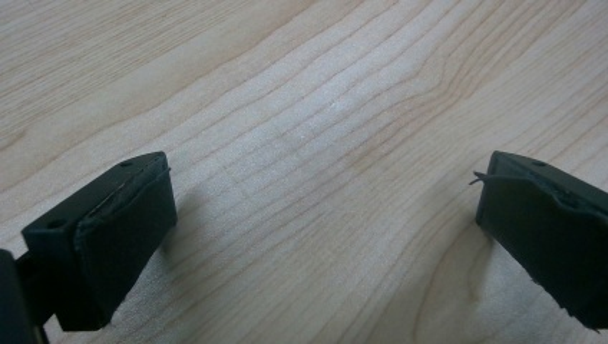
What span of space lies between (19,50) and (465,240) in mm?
176

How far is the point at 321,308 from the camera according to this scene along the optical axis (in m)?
0.09

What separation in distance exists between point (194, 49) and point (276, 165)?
60mm

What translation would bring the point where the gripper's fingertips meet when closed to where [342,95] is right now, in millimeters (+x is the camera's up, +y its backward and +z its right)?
(30, -2, 4)

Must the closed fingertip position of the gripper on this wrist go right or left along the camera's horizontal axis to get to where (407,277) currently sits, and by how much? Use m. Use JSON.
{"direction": "right", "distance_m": 0.021}

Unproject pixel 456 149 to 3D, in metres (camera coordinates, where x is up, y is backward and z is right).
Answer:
(0.008, -0.106, 0.052)

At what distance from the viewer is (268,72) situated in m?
0.12

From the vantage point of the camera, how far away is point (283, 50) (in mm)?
121

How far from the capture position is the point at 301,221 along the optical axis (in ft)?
0.32

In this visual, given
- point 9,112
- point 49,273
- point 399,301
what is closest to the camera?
point 49,273

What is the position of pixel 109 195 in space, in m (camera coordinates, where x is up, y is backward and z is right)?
(-0.005, -0.062, -0.039)

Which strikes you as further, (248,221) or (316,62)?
(316,62)

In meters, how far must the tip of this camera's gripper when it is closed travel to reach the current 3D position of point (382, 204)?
0.02

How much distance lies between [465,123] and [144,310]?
0.12 meters

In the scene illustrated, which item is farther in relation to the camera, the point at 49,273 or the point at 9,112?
the point at 9,112

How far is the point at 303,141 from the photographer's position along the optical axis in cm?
10.7

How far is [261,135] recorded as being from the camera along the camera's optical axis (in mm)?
108

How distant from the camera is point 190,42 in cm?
12.2

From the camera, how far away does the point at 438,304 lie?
89 millimetres

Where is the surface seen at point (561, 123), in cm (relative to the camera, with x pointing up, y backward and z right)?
(1.7, -11.0, 9.2)

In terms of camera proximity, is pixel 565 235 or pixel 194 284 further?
pixel 194 284

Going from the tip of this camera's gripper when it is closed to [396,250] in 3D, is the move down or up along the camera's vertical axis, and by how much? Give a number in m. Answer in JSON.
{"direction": "down", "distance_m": 0.022}

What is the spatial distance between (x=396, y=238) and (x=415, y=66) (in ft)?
0.22

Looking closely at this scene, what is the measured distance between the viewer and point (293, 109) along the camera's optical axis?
0.11m

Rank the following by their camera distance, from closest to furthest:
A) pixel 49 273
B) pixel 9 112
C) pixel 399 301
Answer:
pixel 49 273 < pixel 399 301 < pixel 9 112

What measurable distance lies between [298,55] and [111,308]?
0.329 feet

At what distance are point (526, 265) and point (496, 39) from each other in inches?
3.75
